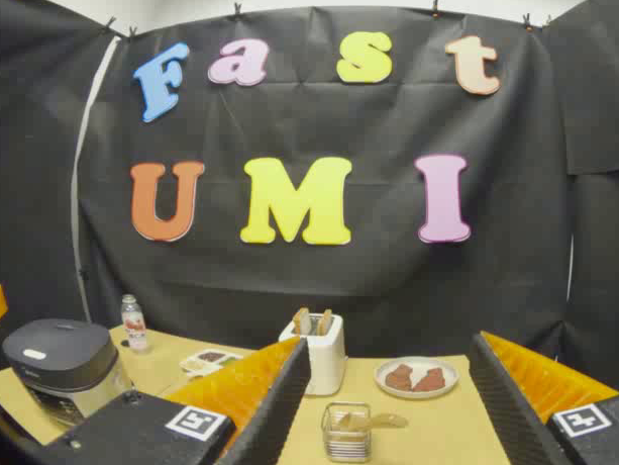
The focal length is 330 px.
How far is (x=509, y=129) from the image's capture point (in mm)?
892

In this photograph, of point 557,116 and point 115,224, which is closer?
point 557,116

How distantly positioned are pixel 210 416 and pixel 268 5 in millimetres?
1664

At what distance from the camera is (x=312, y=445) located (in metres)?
0.48

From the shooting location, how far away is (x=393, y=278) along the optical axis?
0.95 metres

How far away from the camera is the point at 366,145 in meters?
1.02

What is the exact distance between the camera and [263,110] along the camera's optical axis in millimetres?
1075

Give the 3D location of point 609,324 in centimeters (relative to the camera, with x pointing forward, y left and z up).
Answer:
(61.0, -85.1, -34.2)

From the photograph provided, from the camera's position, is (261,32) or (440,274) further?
(261,32)

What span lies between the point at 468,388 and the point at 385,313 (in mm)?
382

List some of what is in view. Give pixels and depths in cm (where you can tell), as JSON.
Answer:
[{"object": "small bottle", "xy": [134, 322], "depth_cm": 80.9}, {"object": "wire chopstick holder", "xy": [342, 440]}]

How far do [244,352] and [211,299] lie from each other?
0.797 ft

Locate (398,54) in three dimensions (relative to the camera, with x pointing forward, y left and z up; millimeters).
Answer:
(1020, -301, 766)

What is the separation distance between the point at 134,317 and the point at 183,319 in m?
0.28

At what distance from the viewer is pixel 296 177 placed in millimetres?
1050

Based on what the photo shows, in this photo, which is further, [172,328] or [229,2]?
[229,2]

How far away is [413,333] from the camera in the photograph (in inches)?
36.85

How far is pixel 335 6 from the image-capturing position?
1.06 metres
